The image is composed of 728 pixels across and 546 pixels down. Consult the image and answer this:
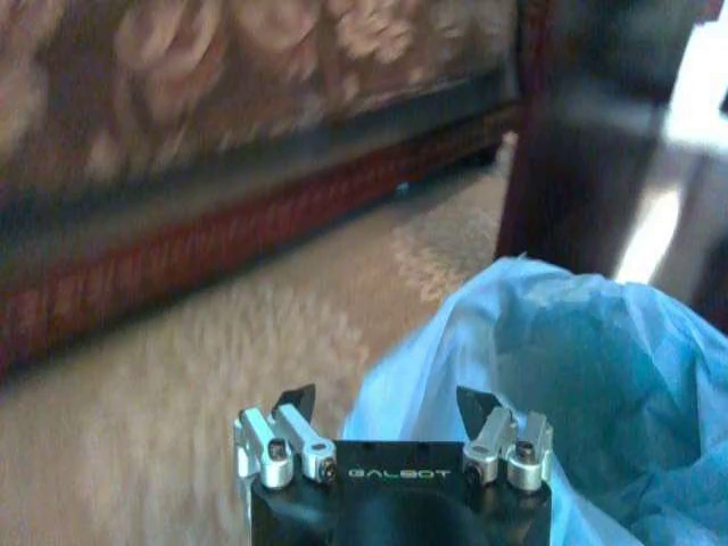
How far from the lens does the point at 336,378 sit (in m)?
0.627

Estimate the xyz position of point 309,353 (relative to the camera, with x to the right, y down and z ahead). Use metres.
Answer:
(-0.107, 0.102, 0.666)

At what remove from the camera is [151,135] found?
48.6 centimetres

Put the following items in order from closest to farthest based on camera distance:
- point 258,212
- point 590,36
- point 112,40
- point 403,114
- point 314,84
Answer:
point 112,40 → point 590,36 → point 314,84 → point 258,212 → point 403,114

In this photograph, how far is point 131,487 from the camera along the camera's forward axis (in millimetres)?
482

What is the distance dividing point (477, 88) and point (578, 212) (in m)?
0.616

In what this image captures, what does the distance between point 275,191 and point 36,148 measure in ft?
1.233

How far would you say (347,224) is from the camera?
99.6 cm

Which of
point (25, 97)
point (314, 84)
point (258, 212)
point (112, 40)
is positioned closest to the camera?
point (25, 97)

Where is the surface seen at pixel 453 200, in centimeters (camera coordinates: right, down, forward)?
(25.5, -17.6, 113.2)

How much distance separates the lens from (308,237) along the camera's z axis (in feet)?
3.065

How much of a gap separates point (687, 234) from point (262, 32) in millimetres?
649

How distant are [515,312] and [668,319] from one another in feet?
0.378

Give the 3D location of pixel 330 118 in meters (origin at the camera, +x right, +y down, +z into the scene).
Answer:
(-0.071, -0.216, 0.673)

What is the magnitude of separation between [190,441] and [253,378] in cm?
11.9

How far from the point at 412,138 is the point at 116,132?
695 millimetres

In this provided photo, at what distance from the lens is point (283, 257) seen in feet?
2.852

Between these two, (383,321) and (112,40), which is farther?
(383,321)

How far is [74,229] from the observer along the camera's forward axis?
0.522 meters

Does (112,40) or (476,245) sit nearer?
(112,40)

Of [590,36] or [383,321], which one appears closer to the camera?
[590,36]

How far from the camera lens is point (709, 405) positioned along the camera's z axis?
0.836 ft

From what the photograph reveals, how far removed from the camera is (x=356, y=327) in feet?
2.368
